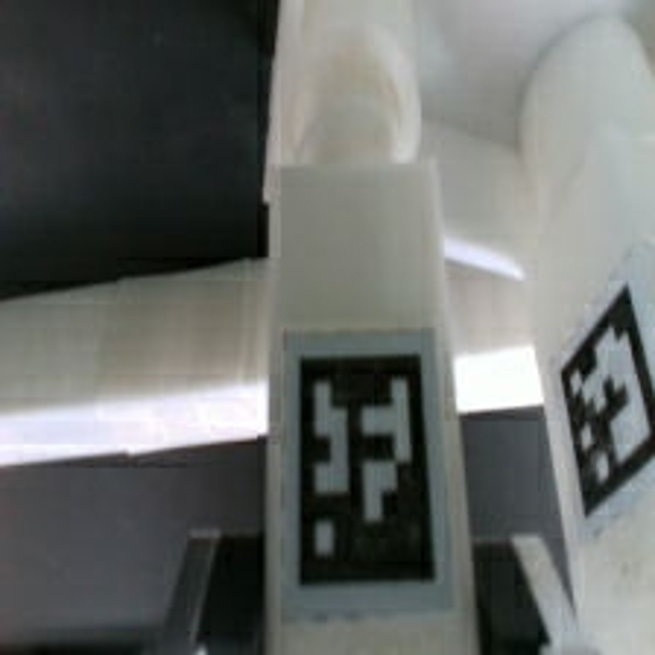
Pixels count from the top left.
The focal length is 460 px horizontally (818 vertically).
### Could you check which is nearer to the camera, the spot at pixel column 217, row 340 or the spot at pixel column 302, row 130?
spot at pixel column 302, row 130

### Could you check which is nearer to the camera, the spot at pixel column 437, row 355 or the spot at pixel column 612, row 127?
spot at pixel column 437, row 355

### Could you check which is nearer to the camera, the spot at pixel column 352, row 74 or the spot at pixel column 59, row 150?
spot at pixel column 352, row 74

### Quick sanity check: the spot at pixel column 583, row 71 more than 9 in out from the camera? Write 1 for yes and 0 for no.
0

